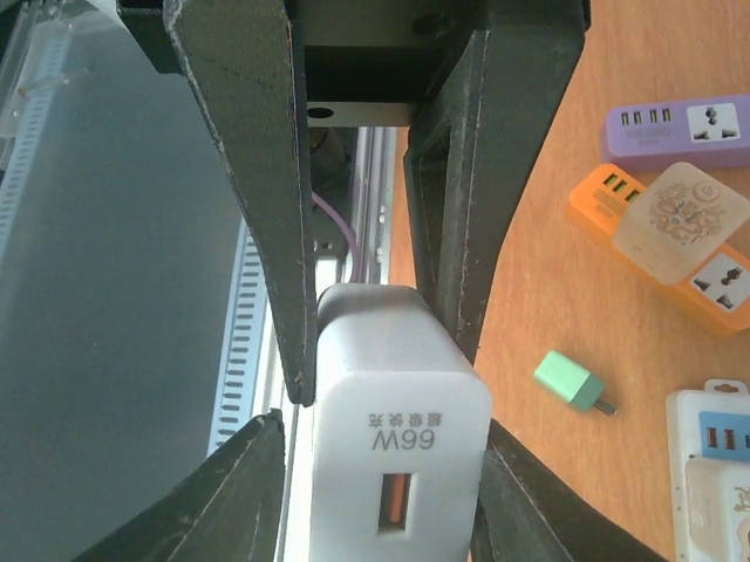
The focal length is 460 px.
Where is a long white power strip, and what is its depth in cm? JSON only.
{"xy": [707, 420], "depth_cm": 31.1}
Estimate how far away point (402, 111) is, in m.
0.131
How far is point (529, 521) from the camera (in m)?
0.063
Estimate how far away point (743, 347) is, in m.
0.344
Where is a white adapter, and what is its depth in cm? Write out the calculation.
Pixel: (402, 406)
Edge pixels: (314, 422), (488, 427)
Size in pixels = sqrt((488 - 314)^2 + (427 - 422)^2) = 174 px
Real size ≈ 2.8 cm
Depth = focal length * real size / size in pixels = 460 * 2.8 / 174 = 7.4 cm
